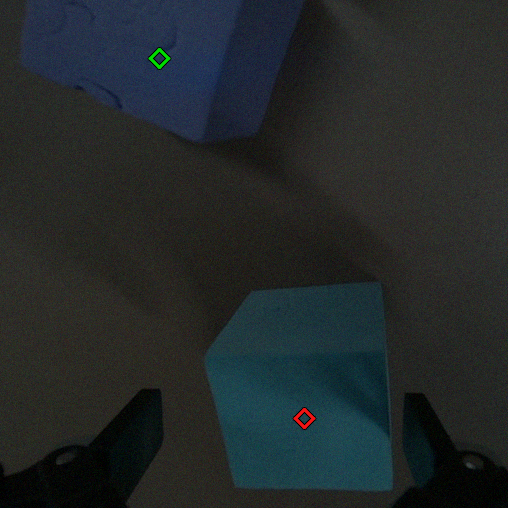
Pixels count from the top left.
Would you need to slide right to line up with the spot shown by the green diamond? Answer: no
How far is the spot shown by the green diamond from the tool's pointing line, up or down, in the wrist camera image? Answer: up by 4.8 in
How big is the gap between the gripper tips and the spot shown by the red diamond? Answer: 1.0 in
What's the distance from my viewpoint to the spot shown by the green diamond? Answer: 4.3 in
